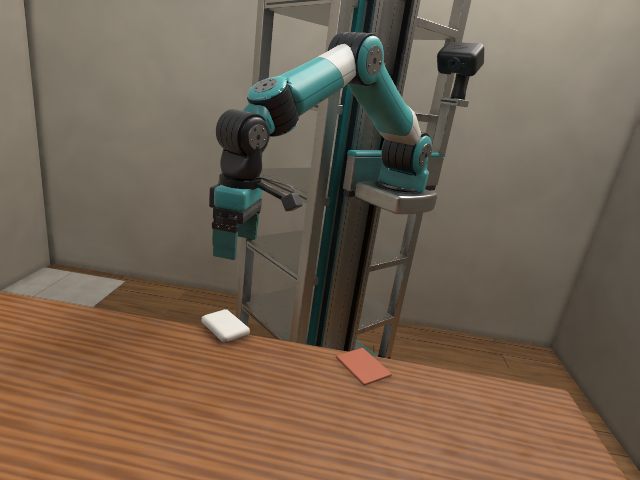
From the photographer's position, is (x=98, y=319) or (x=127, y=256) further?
(x=127, y=256)

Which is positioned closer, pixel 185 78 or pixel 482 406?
pixel 482 406

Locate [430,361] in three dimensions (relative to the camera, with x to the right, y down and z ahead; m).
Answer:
(0.554, 0.609, 2.093)

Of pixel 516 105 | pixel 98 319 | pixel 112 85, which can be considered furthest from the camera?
pixel 112 85

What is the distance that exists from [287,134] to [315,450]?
5.812 feet

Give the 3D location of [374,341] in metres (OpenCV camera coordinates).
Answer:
(0.286, 0.534, 2.195)

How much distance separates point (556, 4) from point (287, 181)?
1.492 metres

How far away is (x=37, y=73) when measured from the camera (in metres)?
2.158

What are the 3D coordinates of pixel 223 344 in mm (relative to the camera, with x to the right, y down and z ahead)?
(-177, 191, 764)

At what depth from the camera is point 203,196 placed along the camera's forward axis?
7.505 ft

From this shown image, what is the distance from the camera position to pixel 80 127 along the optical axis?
7.316 feet

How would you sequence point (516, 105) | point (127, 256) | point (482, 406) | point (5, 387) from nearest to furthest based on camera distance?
point (5, 387)
point (482, 406)
point (516, 105)
point (127, 256)

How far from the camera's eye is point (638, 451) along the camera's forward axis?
5.309 ft

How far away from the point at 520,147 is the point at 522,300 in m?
0.837

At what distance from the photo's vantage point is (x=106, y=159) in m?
2.275

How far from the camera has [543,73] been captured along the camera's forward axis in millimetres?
1917

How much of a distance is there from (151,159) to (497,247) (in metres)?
1.907

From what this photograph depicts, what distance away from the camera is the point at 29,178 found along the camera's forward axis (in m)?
2.243

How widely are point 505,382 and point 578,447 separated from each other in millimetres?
151

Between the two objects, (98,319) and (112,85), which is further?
(112,85)

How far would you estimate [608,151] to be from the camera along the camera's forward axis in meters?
1.999

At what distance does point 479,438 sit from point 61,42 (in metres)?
2.483

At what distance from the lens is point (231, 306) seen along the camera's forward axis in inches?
91.98
